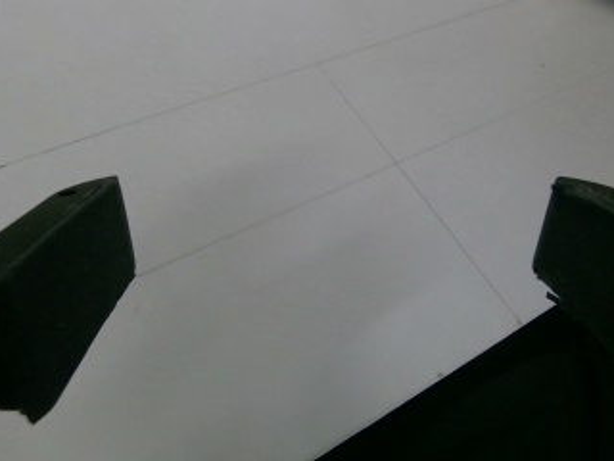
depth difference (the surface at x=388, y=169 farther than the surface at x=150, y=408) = 2.7 inches
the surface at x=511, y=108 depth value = 10.7 inches
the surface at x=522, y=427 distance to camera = 7.3 inches
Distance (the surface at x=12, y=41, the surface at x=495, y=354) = 13.4 inches
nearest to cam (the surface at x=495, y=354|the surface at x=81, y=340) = The surface at x=81, y=340
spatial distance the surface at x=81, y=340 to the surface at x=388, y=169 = 7.7 inches
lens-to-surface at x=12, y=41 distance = 10.5 inches
